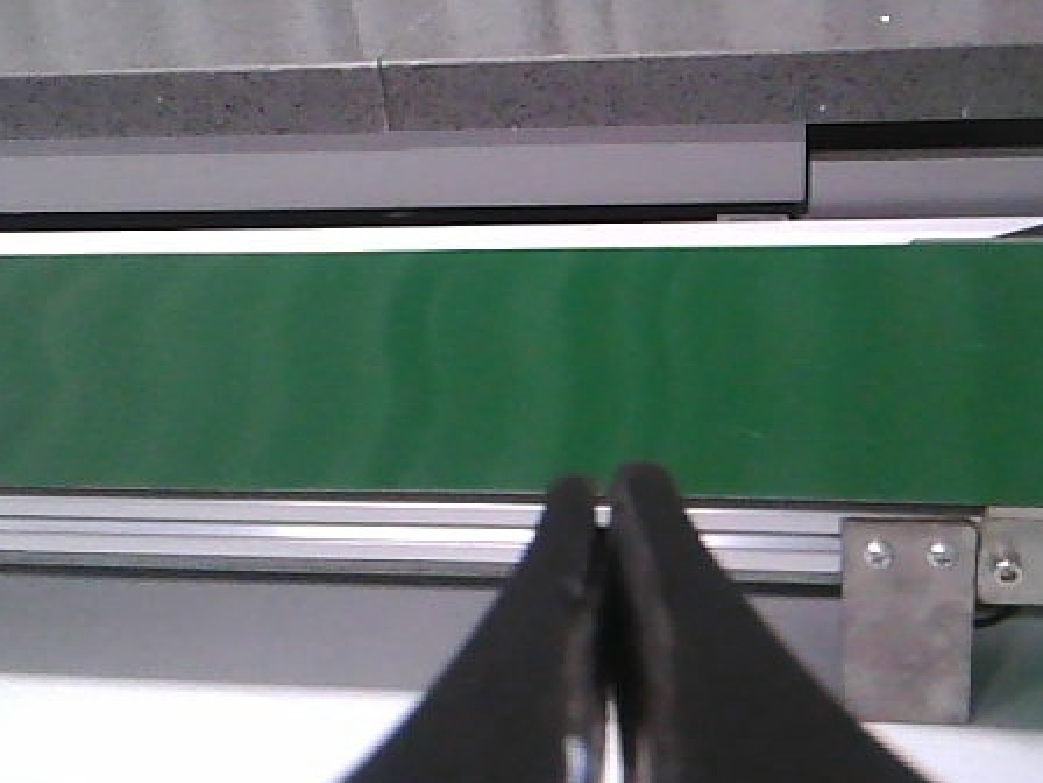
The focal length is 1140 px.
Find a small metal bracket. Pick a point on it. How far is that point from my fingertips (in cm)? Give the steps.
Where the fingertips would meet: pixel (621, 558), depth ≈ 11.7 cm
Small metal bracket: pixel (909, 565), depth ≈ 29.2 cm
Ahead = object depth - fingertip depth = 29.2 - 11.7 = 17.5 cm
Right of the fingertips ≈ 7.5 cm
Down from the fingertips ≈ 4.9 cm
Total distance = √(ahead² + right² + down²) = √(17.5² + 7.5² + 4.9²) = 19.7 cm
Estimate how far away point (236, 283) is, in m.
0.439
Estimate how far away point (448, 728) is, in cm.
7.2
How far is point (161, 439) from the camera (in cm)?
34.9
